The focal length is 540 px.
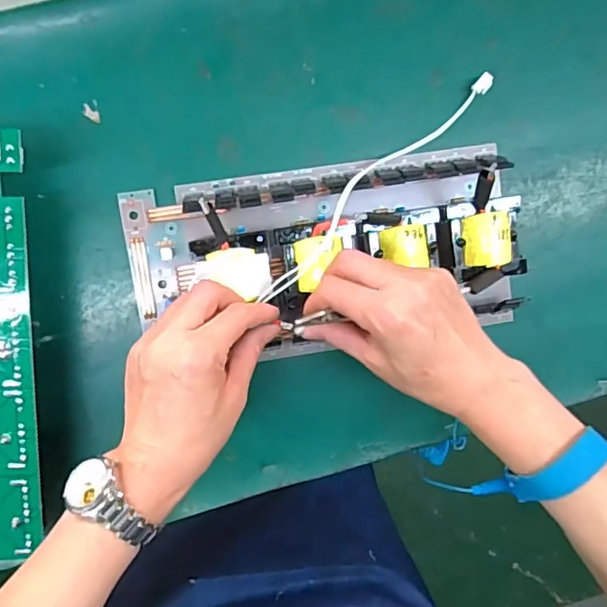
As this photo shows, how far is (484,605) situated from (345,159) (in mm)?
1368

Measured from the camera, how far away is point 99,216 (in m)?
0.403

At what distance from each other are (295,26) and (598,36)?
234 millimetres

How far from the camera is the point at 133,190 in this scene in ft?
1.322

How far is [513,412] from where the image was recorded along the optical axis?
305 mm

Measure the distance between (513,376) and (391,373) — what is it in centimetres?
7.1

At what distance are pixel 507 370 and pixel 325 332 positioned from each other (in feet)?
0.378

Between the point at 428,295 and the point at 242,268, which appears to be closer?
the point at 428,295

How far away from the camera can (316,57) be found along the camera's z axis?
0.397m

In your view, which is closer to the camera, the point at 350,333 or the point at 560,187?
the point at 350,333

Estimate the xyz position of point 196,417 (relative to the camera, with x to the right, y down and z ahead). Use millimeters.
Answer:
(-60, 64, 304)

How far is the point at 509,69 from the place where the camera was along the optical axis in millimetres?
413

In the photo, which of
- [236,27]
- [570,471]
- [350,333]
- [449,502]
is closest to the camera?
[570,471]

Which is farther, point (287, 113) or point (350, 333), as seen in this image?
point (287, 113)

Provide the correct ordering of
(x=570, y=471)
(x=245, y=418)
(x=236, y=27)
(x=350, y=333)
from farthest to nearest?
(x=245, y=418) > (x=236, y=27) > (x=350, y=333) > (x=570, y=471)

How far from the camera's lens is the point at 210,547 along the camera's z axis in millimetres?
543

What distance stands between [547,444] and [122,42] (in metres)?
0.384

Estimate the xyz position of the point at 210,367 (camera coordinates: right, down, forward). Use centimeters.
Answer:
(-5.2, 3.6, 30.4)

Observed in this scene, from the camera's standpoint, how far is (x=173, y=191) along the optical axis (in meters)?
0.400

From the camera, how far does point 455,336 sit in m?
0.320

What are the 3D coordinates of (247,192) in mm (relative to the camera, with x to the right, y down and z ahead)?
(-41, -82, 401)

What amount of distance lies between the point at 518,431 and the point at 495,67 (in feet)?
0.899

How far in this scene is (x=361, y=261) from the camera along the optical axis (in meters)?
0.326
